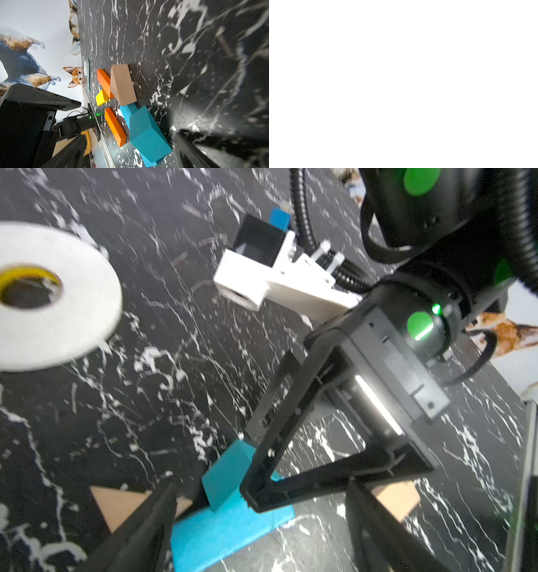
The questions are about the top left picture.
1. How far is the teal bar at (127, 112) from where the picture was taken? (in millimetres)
~148 mm.
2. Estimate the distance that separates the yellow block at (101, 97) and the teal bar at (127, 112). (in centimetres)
~12.8 cm.
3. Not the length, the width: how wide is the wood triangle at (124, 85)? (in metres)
~0.035 m.
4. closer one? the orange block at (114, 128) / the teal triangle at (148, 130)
The teal triangle.
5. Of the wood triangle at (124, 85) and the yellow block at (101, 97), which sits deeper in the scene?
The yellow block.
